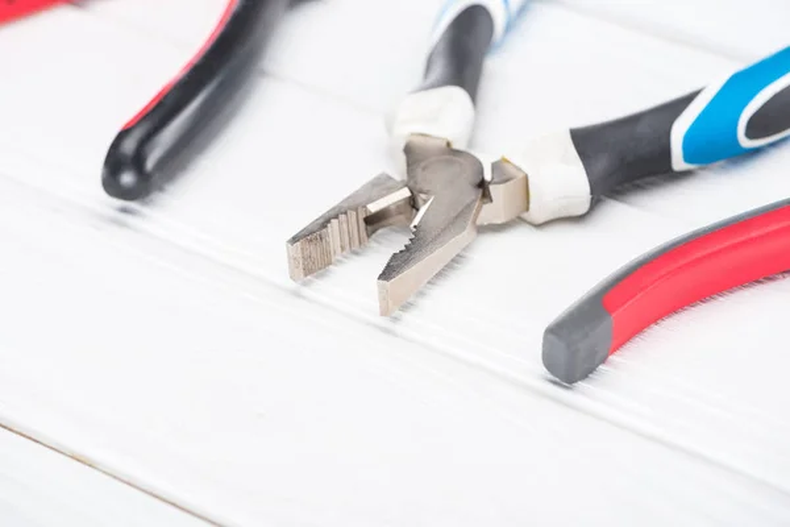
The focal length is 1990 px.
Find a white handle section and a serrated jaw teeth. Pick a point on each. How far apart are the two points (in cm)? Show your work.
White handle section: pixel (553, 178), depth: about 52.1 cm
Serrated jaw teeth: pixel (327, 244), depth: about 51.3 cm
Offset in the image plane: about 6.1 cm
Depth offset = 52.1 - 51.3 = 0.8 cm
Distance = sqrt(offset in the image plane^2 + depth offset^2) = sqrt(6.1^2 + 0.8^2) = 6.2 cm
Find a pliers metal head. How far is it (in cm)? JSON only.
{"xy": [416, 206], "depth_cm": 51.9}
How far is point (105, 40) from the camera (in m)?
0.612
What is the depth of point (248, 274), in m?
0.522
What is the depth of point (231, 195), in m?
0.548
